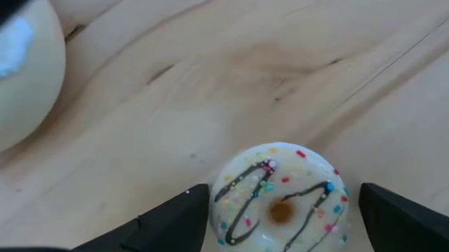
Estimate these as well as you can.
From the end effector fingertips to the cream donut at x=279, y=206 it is 21 millimetres.
